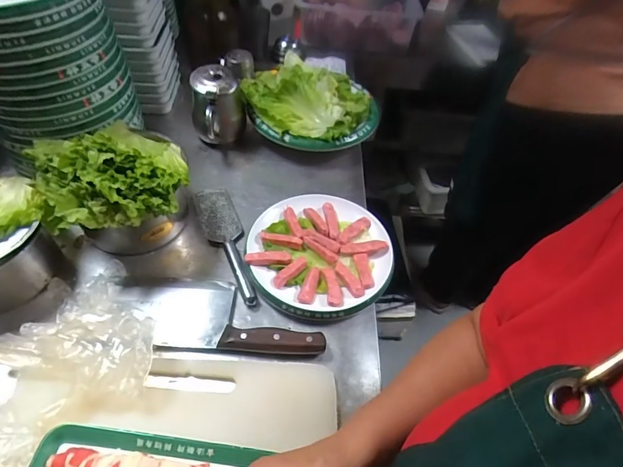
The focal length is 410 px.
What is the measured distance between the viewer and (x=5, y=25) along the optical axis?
0.49 m

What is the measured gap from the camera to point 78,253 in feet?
1.92

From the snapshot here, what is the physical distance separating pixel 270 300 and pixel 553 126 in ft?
2.93

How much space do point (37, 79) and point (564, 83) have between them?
3.499 feet

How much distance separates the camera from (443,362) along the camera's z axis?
37.8 cm

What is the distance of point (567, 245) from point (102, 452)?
43.4 cm

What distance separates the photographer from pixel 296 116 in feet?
2.50

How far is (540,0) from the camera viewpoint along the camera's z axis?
3.423ft

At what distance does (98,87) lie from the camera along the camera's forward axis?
1.919 feet

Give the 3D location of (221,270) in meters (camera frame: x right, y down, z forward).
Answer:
(-0.124, 0.051, 0.566)

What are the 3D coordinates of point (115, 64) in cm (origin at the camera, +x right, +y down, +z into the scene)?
(-29.3, -25.4, 61.2)

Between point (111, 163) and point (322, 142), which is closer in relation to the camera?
point (111, 163)

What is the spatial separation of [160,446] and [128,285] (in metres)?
0.23

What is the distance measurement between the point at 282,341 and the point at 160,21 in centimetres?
68.7

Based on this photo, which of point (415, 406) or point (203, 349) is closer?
point (415, 406)

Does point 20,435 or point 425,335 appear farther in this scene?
point 425,335

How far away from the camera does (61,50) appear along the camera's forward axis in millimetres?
525

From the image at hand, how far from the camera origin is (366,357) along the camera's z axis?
51.1cm

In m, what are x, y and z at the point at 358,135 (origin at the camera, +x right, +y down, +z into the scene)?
(0.090, -0.187, 0.777)

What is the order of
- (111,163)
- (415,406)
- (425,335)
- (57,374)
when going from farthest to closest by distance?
1. (425,335)
2. (111,163)
3. (57,374)
4. (415,406)

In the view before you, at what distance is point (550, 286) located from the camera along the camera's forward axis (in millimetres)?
264

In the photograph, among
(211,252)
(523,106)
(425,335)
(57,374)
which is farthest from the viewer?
(425,335)

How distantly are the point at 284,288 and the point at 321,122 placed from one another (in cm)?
36.7
